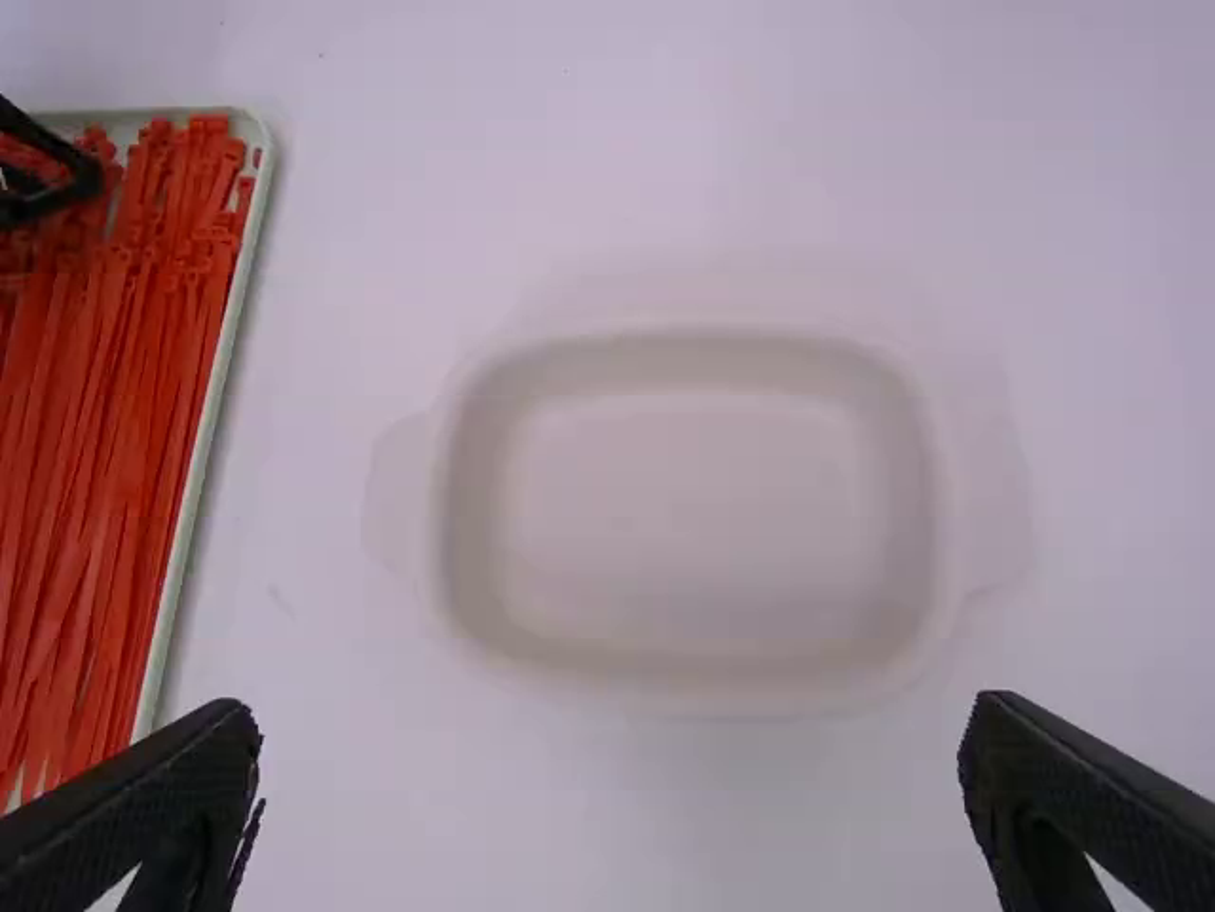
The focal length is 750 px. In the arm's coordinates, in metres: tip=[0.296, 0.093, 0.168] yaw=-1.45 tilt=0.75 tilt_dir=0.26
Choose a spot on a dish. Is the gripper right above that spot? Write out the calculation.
Dish: at (693, 515)
Going straight down, the gripper lands at: (684, 706)
Gap right in the picture ≈ 0.006 m
Gap up in the picture ≈ 0.075 m
Picture right, in the arm's axes = (cos(yaw), sin(yaw)) = (cos(-1.45), sin(-1.45)) = (0.121, -0.993)
Picture up, in the arm's axes = (-sin(yaw), cos(yaw)) = (0.993, 0.121)
Move = gap right × picture right + gap up × picture up = 0.006 × (0.121, -0.993) + 0.075 × (0.993, 0.121) = (0.075, 0.003) m
Target = tip + move = (0.296, 0.093) + (0.075, 0.003) = (0.371, 0.096) m
Length of the move = √(0.075² + 0.003²) = 0.075 m
Lined up (within 0.02 m)? 0.075 ≥ 0.02, so no
